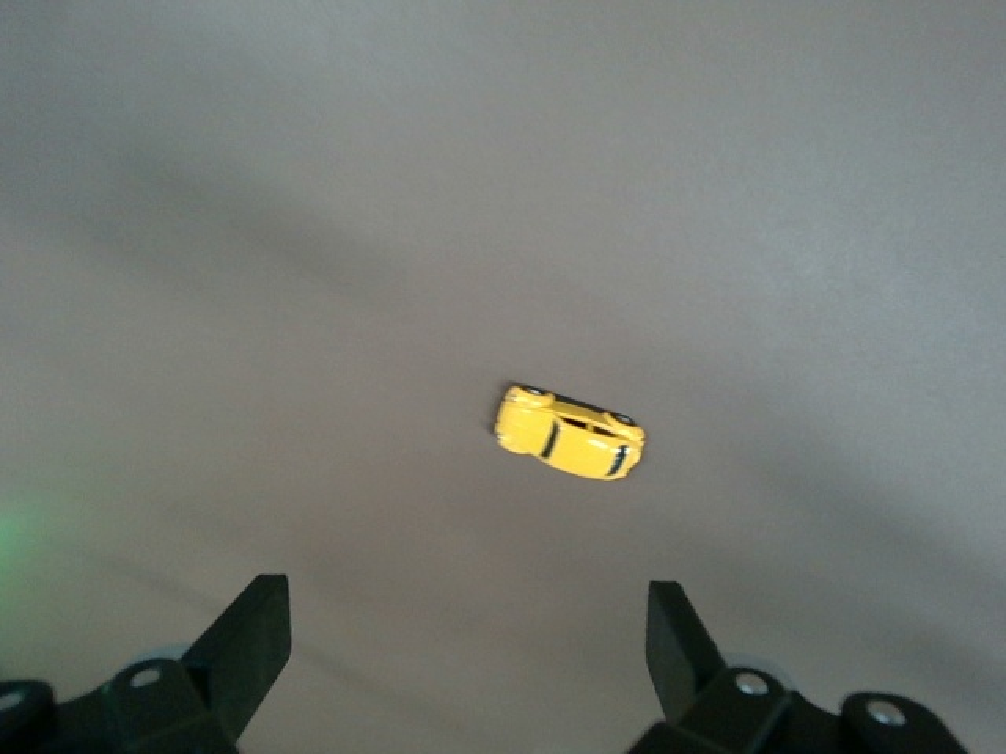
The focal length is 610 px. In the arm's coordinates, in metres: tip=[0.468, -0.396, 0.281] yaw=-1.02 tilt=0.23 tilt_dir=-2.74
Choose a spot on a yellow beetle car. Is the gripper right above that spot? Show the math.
Yellow beetle car: pixel (588, 440)
Going straight down, the gripper lands at: (505, 348)
Offset right in the image ≈ 0.057 m
Offset up in the image ≈ -0.056 m
Image right, in the arm's axes = (cos(yaw), sin(yaw)) = (cos(-1.02), sin(-1.02)) = (0.523, -0.852)
Image up, in the arm's axes = (-sin(yaw), cos(yaw)) = (0.852, 0.523)
Move = offset right * image right + offset up * image up = 0.057 * (0.523, -0.852) + (-0.056) * (0.852, 0.523) = (-0.018, -0.078) m
New position = tip + move = (0.468, -0.396) + (-0.018, -0.078) = (0.450, -0.474) m
Distance to move = sqrt((-0.018)^2 + (-0.078)^2) = 0.080 m
Lined up (within 0.02 m)? 0.080 >= 0.02, so no
